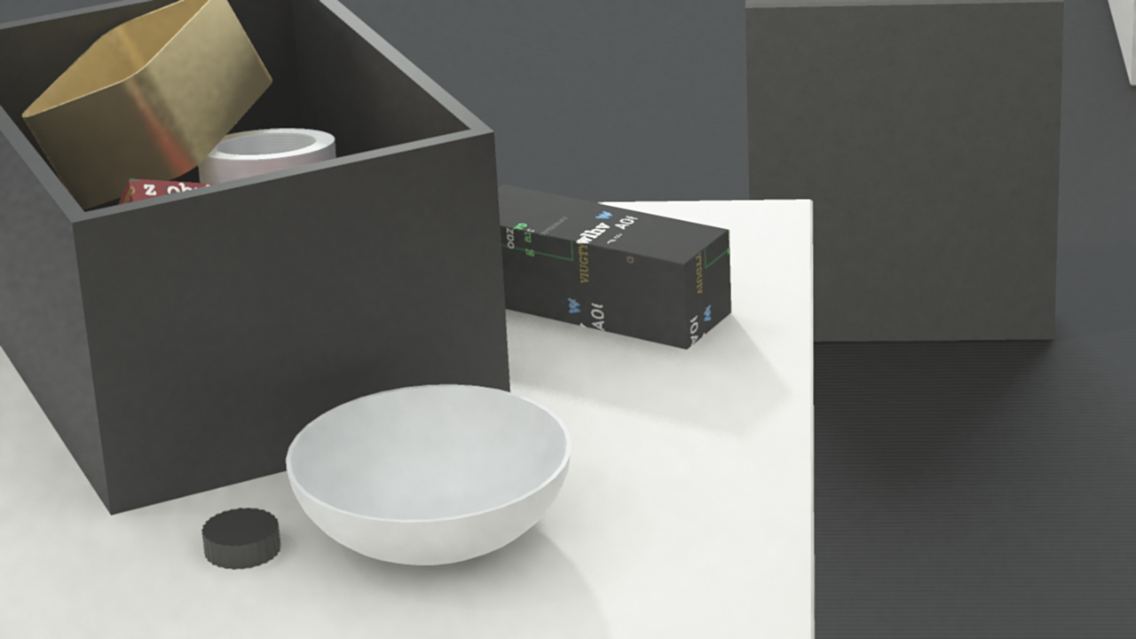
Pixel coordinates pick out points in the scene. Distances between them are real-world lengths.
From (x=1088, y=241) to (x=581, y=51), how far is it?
1.14 m

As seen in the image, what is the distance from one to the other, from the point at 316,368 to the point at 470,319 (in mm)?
117

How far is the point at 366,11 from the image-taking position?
527.5 cm

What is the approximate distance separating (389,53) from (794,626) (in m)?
0.57

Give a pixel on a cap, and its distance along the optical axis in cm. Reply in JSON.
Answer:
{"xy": [240, 538], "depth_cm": 193.4}

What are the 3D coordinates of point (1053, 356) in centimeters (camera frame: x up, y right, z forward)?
(-4.9, 65.1, 392.8)

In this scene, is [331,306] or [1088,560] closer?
[331,306]

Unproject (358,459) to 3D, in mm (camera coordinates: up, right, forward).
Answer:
(-96, -143, 2007)

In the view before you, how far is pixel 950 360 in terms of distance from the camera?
12.894 ft

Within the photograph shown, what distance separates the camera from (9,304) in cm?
218.0

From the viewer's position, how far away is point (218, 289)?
1.97 m

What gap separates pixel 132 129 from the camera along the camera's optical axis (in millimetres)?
2131

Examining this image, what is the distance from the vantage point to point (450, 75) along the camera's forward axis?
4.97 metres

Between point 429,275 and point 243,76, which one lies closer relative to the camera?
point 429,275

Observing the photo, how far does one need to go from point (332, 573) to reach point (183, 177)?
54.5 cm

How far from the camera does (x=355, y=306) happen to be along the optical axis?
202.3 cm

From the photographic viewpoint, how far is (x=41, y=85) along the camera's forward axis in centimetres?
228.1

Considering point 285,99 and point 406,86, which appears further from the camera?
point 285,99
